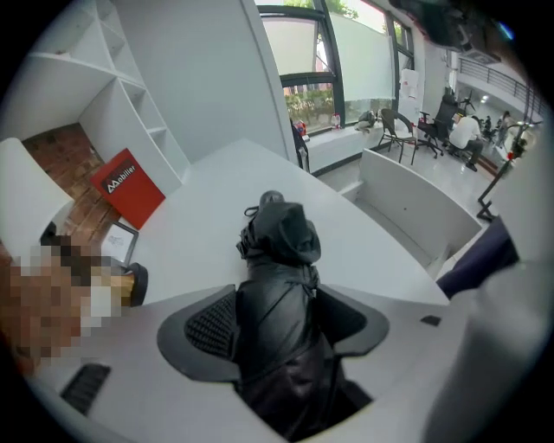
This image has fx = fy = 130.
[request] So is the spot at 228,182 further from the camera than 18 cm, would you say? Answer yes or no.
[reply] Yes.
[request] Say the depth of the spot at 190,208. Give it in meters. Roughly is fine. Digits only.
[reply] 0.34
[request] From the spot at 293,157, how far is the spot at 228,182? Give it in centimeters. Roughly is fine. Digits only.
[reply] 109
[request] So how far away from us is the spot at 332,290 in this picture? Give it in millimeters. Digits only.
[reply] 90
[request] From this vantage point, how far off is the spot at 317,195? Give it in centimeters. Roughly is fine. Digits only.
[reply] 24
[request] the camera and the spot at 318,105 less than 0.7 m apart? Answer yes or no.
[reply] No.
